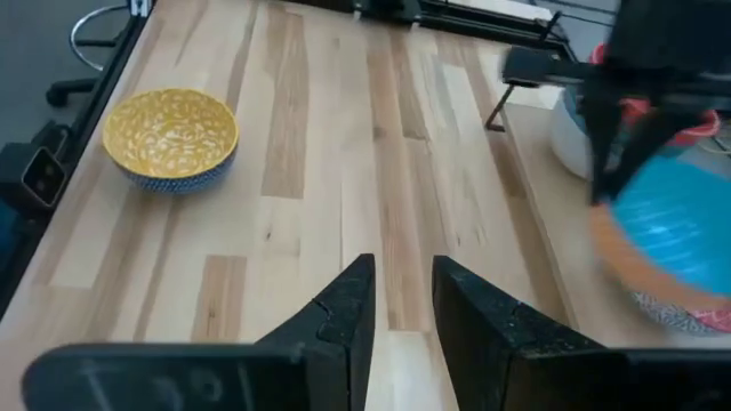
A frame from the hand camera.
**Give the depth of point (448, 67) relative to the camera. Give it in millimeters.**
About 631 mm

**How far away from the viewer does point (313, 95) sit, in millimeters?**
About 521 mm

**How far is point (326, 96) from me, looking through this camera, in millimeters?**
About 526 mm

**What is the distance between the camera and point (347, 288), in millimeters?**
About 82 mm

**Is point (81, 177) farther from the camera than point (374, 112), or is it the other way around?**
Point (374, 112)

